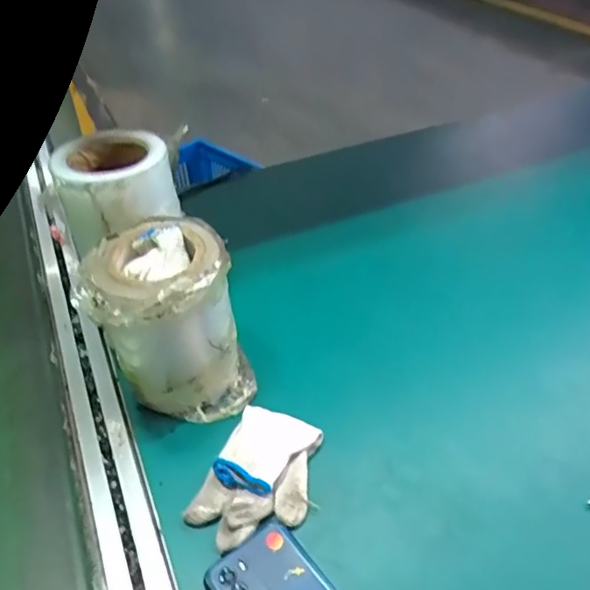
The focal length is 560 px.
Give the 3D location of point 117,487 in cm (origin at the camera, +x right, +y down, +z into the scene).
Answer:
(-14.6, 15.8, 45.8)

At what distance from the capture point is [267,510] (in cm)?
46.7

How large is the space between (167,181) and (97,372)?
0.204 m

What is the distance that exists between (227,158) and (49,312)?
1.108 meters

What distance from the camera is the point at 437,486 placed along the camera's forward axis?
487 millimetres

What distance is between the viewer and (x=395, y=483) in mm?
485

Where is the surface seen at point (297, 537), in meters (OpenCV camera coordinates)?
(0.002, 0.199, 0.456)

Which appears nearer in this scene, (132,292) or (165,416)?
(132,292)

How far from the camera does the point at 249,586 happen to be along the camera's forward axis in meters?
0.422

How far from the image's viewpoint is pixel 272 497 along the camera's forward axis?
47.4 centimetres

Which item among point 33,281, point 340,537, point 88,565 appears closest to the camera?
point 88,565

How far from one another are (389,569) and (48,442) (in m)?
0.307

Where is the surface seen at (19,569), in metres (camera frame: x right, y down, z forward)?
(-0.201, 0.200, 0.406)

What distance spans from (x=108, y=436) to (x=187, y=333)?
0.373 feet

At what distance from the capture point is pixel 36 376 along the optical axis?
54.5cm

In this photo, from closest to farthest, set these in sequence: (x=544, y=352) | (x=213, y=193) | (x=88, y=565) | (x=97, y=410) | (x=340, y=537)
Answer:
(x=88, y=565), (x=340, y=537), (x=97, y=410), (x=213, y=193), (x=544, y=352)

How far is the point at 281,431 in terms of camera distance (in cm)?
51.6

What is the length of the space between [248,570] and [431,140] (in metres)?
0.969

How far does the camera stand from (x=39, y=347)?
0.575 meters

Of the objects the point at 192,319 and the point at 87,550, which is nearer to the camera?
the point at 87,550

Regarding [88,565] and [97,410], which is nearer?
[88,565]

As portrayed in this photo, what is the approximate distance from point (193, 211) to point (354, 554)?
0.647 meters

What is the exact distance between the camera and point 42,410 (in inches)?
20.27
